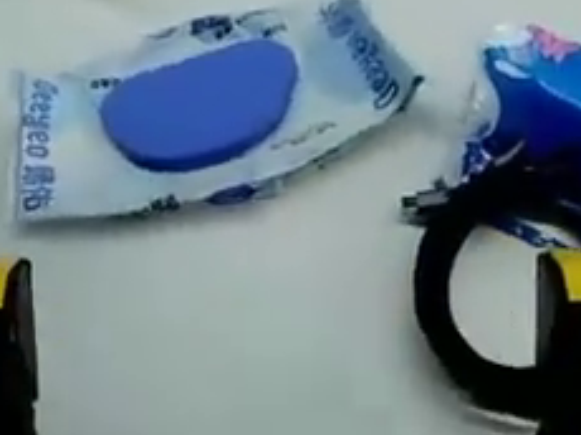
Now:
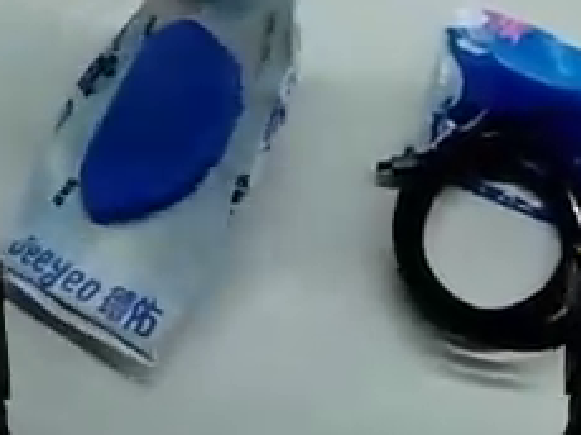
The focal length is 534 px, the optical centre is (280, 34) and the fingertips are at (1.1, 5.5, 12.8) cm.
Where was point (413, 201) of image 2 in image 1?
[439, 242]
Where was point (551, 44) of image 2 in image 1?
out of view
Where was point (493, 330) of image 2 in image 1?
[514, 389]
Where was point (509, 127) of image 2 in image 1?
[549, 161]
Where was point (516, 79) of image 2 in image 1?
[559, 107]
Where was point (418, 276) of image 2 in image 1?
[438, 328]
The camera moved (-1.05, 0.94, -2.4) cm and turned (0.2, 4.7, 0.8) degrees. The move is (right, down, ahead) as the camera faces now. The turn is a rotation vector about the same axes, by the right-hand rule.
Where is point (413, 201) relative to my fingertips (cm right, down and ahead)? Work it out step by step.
Match in image 1: (439, 242)
Lens distortion: too large to triangulate
Depth by eye ≈ 22.0 cm
Right of the camera ≈ 5.8 cm
Down from the camera ≈ 7.3 cm
From the fingertips = (right, down, depth) − fingertips = (5.8, 7.3, 22.0) − (1.1, 5.5, 12.8) = (4.7, 1.8, 9.2) cm
Between the fingers? no
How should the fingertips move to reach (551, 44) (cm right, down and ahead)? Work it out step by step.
Match in image 1: out of view, so can't triangulate
Depth by eye ≈ 27.1 cm
Right of the camera ≈ 15.1 cm
Down from the camera ≈ 0.6 cm
From the fingertips = (right, down, depth) − fingertips = (15.1, 0.6, 27.1) − (1.1, 5.5, 12.8) = (14.0, -4.9, 14.3) cm
Between the fingers? no
